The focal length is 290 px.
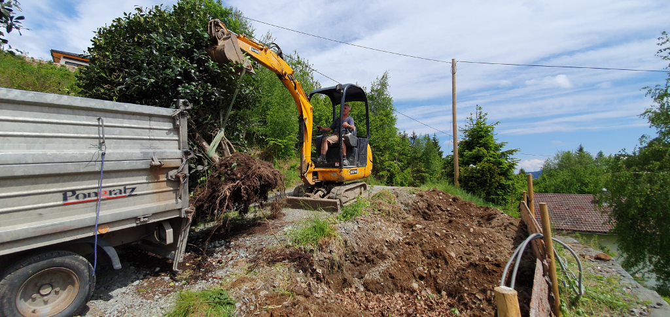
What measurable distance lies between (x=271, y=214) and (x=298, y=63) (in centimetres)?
1165

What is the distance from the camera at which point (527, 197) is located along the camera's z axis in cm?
562

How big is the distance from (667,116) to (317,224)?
22.1 meters

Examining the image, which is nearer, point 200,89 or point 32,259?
point 32,259

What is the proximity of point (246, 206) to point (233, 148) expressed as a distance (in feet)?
3.39

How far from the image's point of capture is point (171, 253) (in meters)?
3.76

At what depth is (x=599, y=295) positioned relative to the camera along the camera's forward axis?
11.9 ft

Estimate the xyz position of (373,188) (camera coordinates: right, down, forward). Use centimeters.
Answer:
(137, 108, 1041)

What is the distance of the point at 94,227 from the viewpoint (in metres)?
2.91

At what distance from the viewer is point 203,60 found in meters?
4.55

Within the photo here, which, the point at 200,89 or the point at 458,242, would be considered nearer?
the point at 200,89

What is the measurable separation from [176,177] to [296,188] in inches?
158

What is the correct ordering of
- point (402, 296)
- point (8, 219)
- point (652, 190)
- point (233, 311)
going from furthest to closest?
point (652, 190) > point (402, 296) > point (233, 311) > point (8, 219)

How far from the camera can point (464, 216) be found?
7.69 m

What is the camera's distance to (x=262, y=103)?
13898 mm

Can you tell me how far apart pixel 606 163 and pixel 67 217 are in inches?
1147

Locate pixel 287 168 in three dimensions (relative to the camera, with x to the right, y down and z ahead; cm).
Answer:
(-239, 53, 1465)

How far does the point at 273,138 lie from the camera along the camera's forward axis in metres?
13.8

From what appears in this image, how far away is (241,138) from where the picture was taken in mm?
5645

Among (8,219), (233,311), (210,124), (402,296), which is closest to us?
(8,219)

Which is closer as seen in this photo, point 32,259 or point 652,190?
point 32,259

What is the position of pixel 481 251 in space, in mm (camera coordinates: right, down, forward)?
(2532, 1620, 5027)

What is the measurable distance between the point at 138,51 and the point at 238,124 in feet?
6.43
